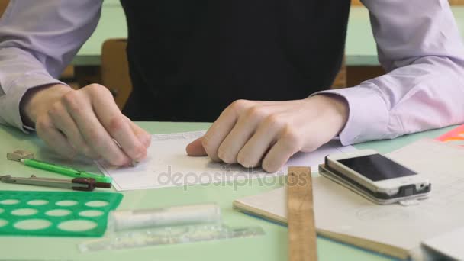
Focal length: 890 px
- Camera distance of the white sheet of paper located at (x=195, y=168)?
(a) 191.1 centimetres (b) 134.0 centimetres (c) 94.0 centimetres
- c
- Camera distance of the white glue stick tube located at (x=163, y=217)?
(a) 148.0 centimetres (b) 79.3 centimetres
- b
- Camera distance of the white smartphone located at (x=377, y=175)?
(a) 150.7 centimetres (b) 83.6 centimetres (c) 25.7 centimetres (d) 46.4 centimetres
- b
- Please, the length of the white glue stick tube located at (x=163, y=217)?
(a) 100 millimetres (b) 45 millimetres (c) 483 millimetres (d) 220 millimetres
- a
